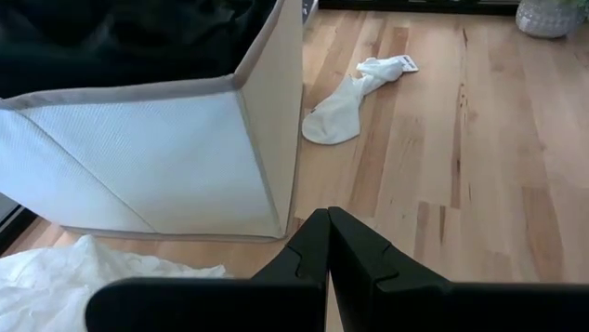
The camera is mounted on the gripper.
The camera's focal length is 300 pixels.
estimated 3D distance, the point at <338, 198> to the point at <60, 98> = 0.278 m.
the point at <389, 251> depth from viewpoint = 0.070 m.
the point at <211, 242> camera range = 0.339 m.
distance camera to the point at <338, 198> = 0.362 m.
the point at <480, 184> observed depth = 0.356 m.
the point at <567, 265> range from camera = 0.288 m.
